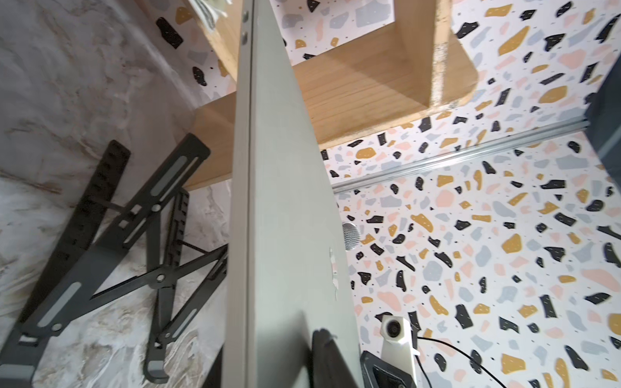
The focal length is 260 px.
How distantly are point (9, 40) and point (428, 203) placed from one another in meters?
0.975

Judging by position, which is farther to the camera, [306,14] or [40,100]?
[306,14]

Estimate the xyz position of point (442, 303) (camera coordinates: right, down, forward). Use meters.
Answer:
(0.371, 0.293, 0.785)

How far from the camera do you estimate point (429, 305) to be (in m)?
0.787

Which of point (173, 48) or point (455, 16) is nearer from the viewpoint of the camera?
point (173, 48)

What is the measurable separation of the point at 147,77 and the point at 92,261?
1.094ft

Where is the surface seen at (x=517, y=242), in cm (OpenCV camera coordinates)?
(58.5, 13.1, 80.9)

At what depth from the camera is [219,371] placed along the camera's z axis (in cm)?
6.0

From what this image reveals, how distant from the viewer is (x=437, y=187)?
91.6 centimetres

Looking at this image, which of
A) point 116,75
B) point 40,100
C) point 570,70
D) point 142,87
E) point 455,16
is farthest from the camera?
point 570,70

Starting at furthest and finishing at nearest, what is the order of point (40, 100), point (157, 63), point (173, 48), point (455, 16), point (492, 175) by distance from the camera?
point (492, 175)
point (455, 16)
point (173, 48)
point (157, 63)
point (40, 100)

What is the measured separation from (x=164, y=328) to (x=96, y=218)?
0.160m

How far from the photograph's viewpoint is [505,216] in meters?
0.843

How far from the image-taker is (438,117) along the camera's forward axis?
2.589 ft

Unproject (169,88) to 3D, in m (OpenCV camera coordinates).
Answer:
(-0.266, -0.186, 0.467)

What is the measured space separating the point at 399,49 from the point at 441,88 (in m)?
0.117

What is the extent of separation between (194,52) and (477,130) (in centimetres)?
81.5

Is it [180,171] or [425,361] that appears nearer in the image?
[180,171]

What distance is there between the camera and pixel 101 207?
0.292 metres

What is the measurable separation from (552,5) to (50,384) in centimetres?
96.1

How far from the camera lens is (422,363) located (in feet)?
2.465

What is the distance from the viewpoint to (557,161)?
859mm

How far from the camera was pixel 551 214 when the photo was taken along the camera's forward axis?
2.683 feet
